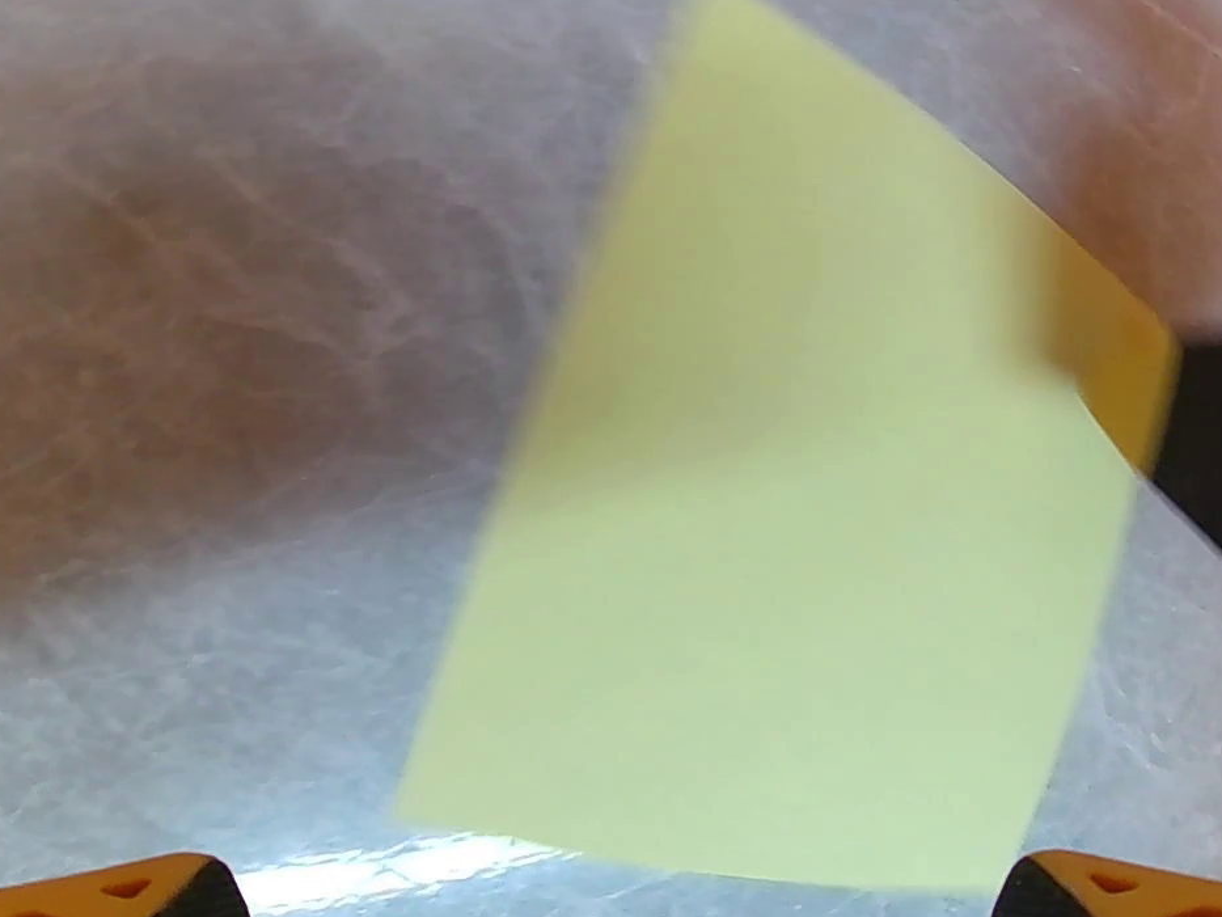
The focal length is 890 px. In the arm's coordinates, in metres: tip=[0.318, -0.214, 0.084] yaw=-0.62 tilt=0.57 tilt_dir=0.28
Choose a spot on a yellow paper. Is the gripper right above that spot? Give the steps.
Yellow paper: pixel (798, 556)
Going straight down, the gripper lands at: (398, 696)
Gap right in the image: about 0.090 m
Gap up in the image: about 0.022 m
Image right, in the arm's axes = (cos(yaw), sin(yaw)) = (cos(-0.62), sin(-0.62)) = (0.814, -0.581)
Image up, in the arm's axes = (-sin(yaw), cos(yaw)) = (0.581, 0.814)
Move = gap right * image right + gap up * image up = 0.090 * (0.814, -0.581) + 0.022 * (0.581, 0.814) = (0.086, -0.034) m
New position = tip + move = (0.318, -0.214) + (0.086, -0.034) = (0.404, -0.248) m
Distance to move = sqrt(0.086^2 + (-0.034)^2) = 0.092 m
Lined up (within 0.02 m)? 0.092 >= 0.02, so no
